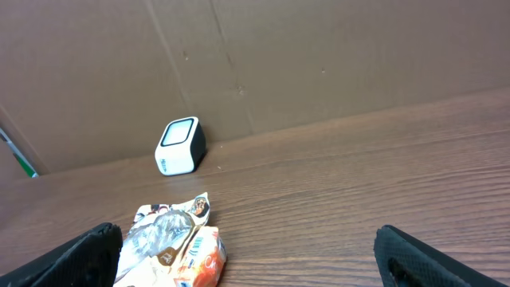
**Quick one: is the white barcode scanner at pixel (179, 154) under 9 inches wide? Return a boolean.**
true

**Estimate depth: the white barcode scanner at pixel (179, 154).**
about 21.9 inches

